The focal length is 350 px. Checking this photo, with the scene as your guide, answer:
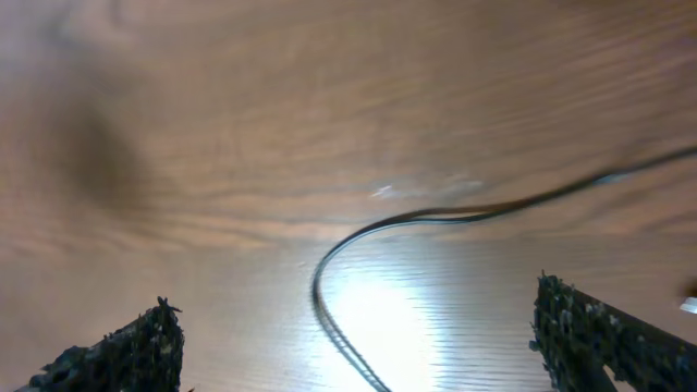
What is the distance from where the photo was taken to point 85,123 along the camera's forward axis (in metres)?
0.39

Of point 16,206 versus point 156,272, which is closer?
point 156,272

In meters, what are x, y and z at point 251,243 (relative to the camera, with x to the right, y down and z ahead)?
(-0.091, 0.047, 0.341)

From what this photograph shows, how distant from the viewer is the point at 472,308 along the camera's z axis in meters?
0.29

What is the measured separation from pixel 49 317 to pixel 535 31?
61.2 cm

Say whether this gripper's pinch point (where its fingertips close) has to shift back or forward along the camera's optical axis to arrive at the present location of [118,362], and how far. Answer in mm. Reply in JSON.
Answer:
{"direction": "back", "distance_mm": 22}

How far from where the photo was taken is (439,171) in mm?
280

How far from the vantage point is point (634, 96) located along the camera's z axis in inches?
9.29

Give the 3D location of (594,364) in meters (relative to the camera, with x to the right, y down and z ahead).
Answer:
(0.047, 0.032, 0.066)

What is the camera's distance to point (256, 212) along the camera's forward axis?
335 millimetres

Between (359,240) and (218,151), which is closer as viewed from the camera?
(359,240)

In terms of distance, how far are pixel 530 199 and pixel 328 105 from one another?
6.95 inches

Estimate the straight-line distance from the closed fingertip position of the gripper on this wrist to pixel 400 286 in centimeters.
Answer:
21.7

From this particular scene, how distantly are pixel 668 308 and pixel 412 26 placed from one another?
274 millimetres

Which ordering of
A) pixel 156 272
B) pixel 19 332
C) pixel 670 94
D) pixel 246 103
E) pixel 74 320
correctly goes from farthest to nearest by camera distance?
pixel 19 332, pixel 74 320, pixel 156 272, pixel 246 103, pixel 670 94

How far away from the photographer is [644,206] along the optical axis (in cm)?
24.2

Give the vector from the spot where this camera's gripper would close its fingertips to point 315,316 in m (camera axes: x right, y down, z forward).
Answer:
(-0.028, 0.079, 0.235)

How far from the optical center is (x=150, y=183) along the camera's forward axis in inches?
14.49

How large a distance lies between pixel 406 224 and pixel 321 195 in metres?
0.08

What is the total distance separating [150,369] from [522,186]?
25.8 cm

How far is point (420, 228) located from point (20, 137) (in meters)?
0.48

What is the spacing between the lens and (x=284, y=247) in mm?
330

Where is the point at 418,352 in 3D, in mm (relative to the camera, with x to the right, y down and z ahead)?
(64, 137, 304)

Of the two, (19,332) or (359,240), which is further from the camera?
(19,332)

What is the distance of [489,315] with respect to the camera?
0.28 m

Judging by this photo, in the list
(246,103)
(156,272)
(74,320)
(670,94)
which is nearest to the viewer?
(670,94)

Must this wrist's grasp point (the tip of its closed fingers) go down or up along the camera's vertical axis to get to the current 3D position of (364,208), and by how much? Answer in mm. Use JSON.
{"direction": "up", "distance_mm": 23}
